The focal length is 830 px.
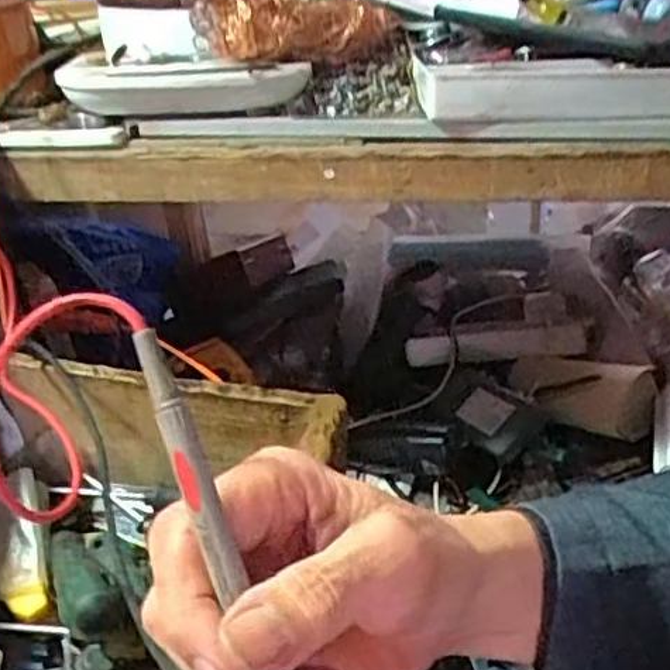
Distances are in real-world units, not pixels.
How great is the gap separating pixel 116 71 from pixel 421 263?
454 millimetres

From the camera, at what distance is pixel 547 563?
311 mm

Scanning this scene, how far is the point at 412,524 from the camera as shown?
258mm

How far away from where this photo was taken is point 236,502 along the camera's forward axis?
25.3 cm

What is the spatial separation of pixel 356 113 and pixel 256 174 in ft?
0.274

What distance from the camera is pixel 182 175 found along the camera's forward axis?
1.722 feet

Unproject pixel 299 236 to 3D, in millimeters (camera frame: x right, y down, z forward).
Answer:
(-43, -120, 1009)

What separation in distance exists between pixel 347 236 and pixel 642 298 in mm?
371

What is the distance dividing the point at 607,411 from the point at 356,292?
306mm

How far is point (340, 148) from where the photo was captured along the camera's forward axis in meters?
0.518

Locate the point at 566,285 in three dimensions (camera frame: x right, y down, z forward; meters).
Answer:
(0.243, -0.052, 0.868)

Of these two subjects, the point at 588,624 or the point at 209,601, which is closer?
the point at 209,601

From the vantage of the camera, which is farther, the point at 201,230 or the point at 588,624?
the point at 201,230

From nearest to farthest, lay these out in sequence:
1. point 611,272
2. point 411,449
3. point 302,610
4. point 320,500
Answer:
point 302,610 < point 320,500 < point 411,449 < point 611,272

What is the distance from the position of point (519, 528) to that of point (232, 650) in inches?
5.49

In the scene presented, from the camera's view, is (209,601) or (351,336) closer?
(209,601)

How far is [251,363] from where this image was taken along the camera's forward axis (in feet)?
2.971

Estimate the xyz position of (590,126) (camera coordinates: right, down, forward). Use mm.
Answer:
(152, -124, 493)

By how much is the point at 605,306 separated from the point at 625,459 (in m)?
0.167

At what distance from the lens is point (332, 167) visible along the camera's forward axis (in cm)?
51.3

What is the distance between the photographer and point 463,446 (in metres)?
0.743

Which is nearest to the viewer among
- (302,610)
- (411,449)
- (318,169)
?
(302,610)

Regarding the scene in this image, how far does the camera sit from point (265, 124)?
529 millimetres
